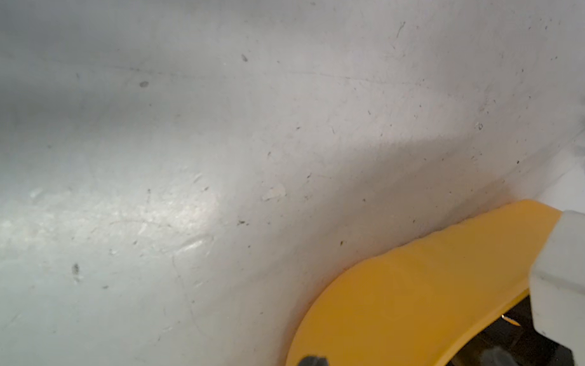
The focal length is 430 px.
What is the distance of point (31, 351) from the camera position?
138 millimetres

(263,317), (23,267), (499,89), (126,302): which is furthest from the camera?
(499,89)

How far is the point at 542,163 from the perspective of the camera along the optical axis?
0.310 metres

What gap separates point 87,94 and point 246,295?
0.303 ft

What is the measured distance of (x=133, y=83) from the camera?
0.118 meters

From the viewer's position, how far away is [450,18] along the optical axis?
17.5 centimetres

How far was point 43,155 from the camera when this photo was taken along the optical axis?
0.116 metres

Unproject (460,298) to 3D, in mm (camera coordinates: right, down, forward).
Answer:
(66, 42, 164)

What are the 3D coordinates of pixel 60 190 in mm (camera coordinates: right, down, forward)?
(-55, 1, 122)

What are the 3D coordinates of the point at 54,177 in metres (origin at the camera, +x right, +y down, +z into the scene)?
(-0.055, -0.002, 0.120)

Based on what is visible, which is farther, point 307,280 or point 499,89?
point 499,89

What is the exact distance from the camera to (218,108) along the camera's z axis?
0.134m

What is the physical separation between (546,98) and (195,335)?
0.254 m

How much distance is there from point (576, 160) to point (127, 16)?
0.394 meters

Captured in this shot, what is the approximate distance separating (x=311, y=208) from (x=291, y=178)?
1.9 centimetres

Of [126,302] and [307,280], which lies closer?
[126,302]

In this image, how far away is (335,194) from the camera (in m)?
0.180

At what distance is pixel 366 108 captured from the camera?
16.9cm

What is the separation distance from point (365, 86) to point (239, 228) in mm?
68

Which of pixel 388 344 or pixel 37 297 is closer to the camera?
pixel 37 297

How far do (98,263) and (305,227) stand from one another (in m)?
0.071

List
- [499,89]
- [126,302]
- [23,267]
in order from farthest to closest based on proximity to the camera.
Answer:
[499,89], [126,302], [23,267]

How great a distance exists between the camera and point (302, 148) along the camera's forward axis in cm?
15.9
